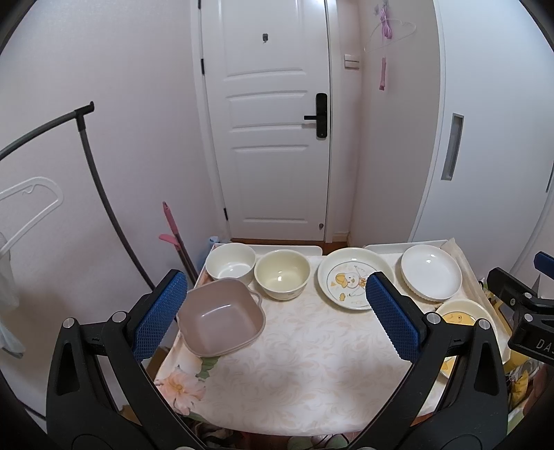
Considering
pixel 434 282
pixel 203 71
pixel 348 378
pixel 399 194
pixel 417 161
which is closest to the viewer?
pixel 348 378

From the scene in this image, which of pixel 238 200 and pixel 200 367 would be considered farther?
pixel 238 200

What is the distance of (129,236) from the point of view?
664 mm

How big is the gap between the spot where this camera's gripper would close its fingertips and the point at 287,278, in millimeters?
337

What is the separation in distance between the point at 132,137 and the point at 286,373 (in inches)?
35.41

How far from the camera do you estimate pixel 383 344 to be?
11.59 inches

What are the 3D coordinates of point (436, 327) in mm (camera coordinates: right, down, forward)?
(63, 42, 57)

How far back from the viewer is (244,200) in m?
1.44

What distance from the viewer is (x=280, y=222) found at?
1491 millimetres

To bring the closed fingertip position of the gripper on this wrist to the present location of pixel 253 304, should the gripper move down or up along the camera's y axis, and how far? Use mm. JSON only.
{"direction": "down", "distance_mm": 117}

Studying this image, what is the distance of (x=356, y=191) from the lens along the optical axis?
128.7 centimetres

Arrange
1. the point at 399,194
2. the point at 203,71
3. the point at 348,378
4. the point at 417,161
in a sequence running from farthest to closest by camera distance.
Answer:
1. the point at 203,71
2. the point at 399,194
3. the point at 417,161
4. the point at 348,378

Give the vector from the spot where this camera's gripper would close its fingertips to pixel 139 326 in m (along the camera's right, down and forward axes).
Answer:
(-0.051, 0.006, -0.070)

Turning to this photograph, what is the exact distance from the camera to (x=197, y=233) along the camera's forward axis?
1180 mm

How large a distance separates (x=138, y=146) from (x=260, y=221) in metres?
0.98

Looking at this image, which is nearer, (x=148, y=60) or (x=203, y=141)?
(x=148, y=60)

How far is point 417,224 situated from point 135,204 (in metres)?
0.98

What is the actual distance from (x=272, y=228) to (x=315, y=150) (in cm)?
63.0

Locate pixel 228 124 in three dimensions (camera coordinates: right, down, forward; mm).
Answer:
(-292, -600, 1212)

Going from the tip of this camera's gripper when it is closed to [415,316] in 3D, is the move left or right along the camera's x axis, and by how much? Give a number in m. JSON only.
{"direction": "right", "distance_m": 0.057}

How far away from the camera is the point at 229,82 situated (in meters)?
1.08

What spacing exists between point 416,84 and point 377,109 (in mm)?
397

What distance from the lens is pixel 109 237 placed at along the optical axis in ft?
1.85

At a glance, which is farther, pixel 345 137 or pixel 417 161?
pixel 345 137

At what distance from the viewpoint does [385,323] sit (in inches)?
3.20

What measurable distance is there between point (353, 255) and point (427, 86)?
495 mm

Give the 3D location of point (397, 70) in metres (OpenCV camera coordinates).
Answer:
(0.429, -0.528, 0.509)
